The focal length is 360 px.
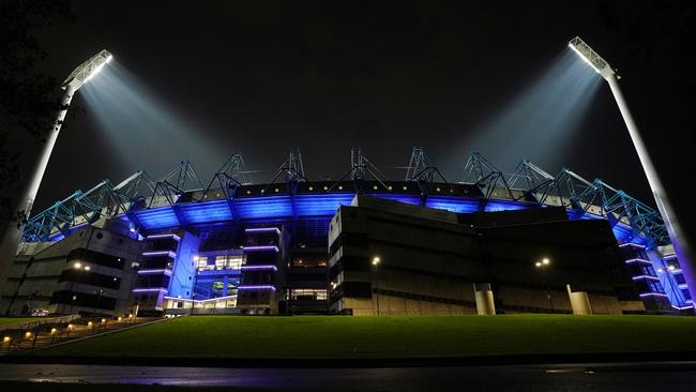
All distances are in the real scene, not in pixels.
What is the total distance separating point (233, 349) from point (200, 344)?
9.68 ft

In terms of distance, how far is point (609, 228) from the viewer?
6706cm

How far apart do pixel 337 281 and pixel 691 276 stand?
55318mm

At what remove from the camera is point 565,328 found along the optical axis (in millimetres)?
25672

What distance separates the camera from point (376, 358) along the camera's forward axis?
56.2ft

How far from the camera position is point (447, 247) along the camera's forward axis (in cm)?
6372

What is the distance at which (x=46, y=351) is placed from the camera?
21.4m

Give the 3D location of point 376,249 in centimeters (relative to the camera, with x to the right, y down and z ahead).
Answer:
(467, 873, 5894)

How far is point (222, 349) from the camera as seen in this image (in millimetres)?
20219

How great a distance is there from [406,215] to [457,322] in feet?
121

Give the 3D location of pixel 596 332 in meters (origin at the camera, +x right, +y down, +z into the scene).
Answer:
(16.88, 9.26, 24.27)

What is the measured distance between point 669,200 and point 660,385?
2699 inches

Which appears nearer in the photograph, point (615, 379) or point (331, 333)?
point (615, 379)

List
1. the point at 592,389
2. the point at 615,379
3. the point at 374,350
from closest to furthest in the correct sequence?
the point at 592,389, the point at 615,379, the point at 374,350

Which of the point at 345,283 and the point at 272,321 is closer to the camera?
the point at 272,321

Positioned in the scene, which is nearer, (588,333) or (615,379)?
(615,379)

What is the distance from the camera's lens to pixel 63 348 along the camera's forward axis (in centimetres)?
2238

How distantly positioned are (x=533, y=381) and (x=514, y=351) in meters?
9.51

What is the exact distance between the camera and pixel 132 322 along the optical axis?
34469mm

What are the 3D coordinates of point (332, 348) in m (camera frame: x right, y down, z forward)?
(-0.86, 8.50, 19.92)

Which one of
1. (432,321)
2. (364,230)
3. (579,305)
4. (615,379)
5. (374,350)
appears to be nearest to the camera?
(615,379)

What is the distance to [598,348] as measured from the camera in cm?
1950

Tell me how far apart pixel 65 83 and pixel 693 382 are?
3513 inches
